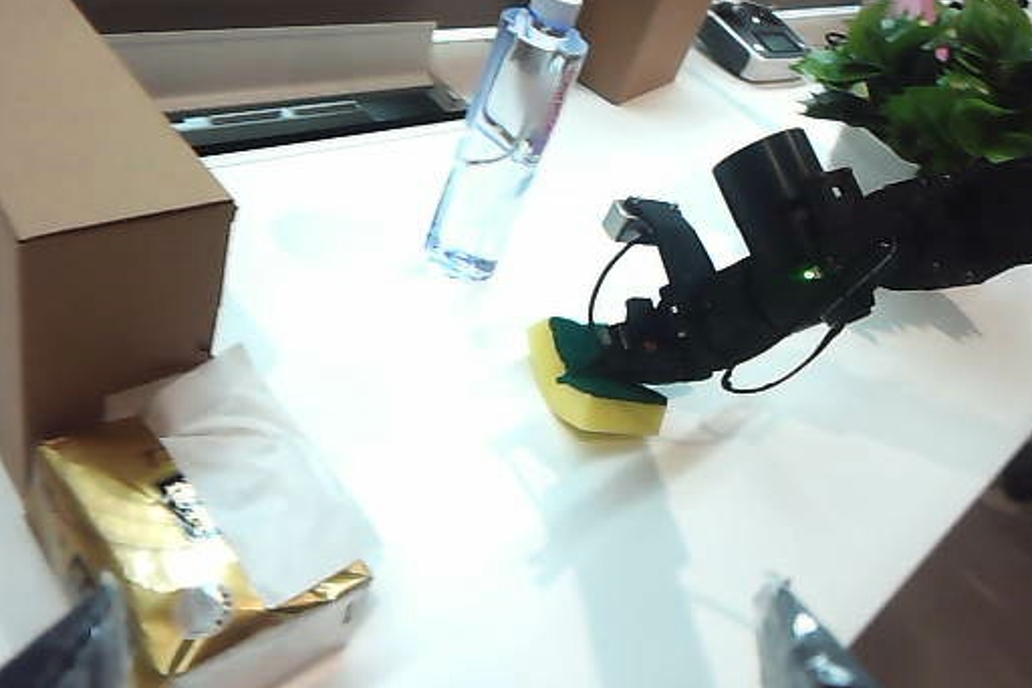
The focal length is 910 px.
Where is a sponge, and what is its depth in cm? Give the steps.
Location: (597, 404)
Endpoints: (529, 332), (640, 435)
Size in the image = √((640 − 529)² + (435 − 332)²) = 151 px
True size ≈ 10.5 cm
Distance from the camera = focal length × true size ÷ size in the image = 910 × 10.5 ÷ 151 = 63.3 cm
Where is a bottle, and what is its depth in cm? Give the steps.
Location: (539, 51)
Endpoints: (466, 115), (545, 143)
Size in the image = √((545 − 466)² + (143 − 115)²) = 84 px
True size ≈ 6.0 cm
Distance from the camera = focal length × true size ÷ size in the image = 910 × 6.0 ÷ 84 = 65.0 cm
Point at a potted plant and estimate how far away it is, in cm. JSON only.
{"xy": [960, 89], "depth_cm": 80.7}
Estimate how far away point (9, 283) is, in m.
0.375
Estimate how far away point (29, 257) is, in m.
0.360
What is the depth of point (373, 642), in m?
0.458
